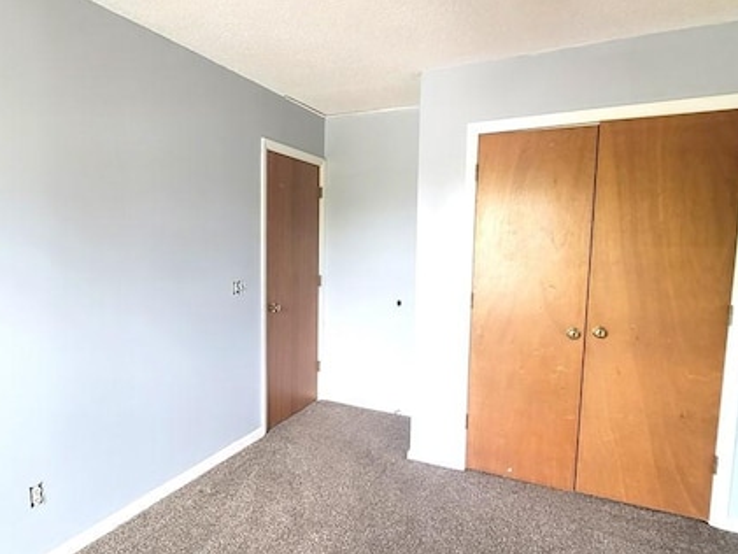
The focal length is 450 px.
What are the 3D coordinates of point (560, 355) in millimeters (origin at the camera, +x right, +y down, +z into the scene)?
(1011, 422, 2546)

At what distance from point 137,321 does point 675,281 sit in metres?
2.63

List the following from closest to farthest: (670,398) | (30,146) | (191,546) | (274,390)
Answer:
(30,146) < (191,546) < (670,398) < (274,390)

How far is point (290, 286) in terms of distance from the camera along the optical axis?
3.37 m

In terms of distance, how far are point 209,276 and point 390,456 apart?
1595 mm

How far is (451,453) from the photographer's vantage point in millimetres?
2800

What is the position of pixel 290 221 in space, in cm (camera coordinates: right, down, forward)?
(-61, -41, 332)

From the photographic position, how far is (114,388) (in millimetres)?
2040

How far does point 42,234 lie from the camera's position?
169 cm

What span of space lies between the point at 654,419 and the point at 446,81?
6.90ft

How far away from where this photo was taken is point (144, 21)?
206 cm

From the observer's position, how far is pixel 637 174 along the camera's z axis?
2.35 m

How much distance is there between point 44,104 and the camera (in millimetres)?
1691

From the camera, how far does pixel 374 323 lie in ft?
12.0

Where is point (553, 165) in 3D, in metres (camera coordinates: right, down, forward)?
(0.95, -0.59, 2.49)

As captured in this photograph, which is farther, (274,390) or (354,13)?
(274,390)

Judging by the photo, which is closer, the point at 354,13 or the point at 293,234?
the point at 354,13

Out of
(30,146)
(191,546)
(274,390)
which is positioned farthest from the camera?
(274,390)

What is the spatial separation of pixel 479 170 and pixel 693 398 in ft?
5.07

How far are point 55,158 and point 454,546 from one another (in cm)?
239

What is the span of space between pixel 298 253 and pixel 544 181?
1.78 m

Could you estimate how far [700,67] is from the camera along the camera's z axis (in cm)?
224
